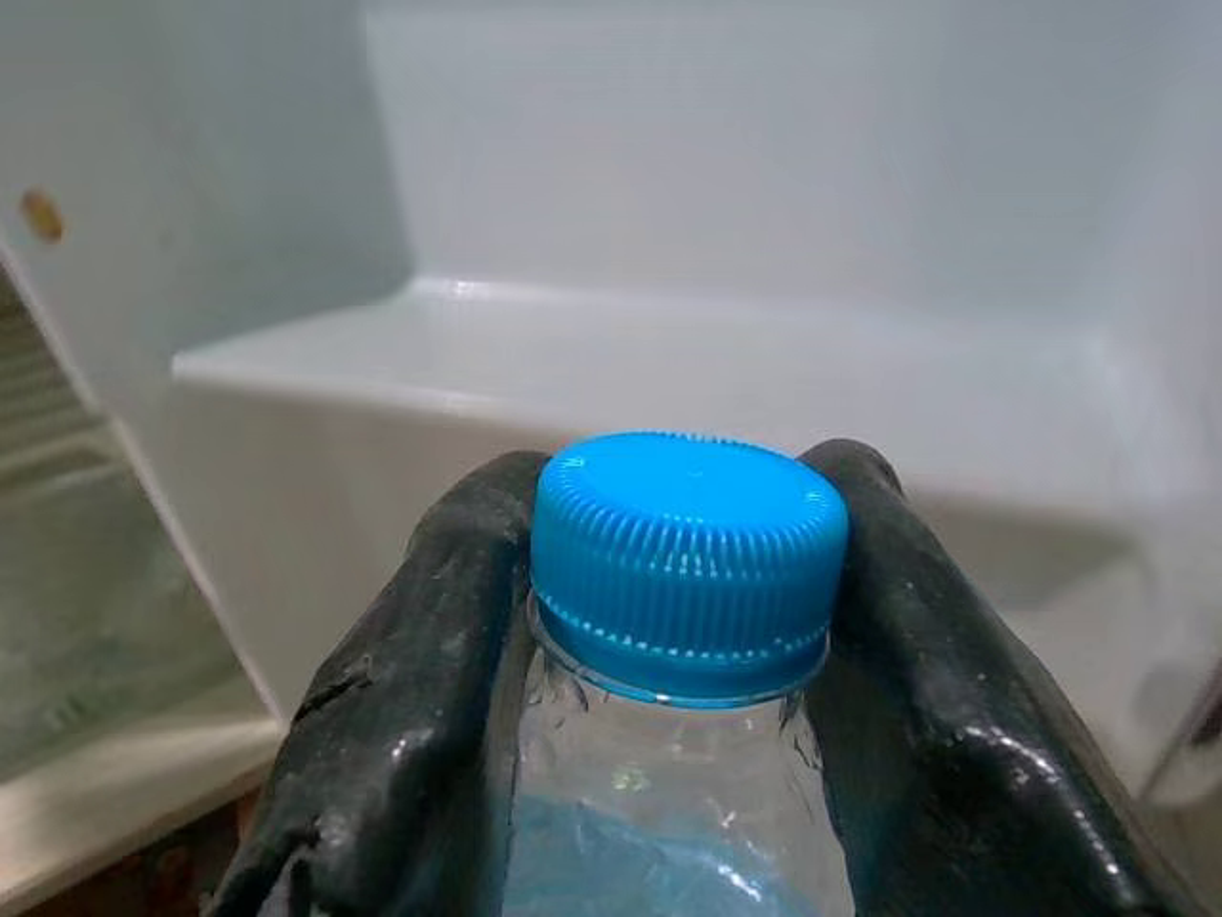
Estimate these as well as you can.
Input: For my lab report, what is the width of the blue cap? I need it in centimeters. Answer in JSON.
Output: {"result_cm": 2.8}
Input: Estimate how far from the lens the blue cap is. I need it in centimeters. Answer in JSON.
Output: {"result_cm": 6.4}
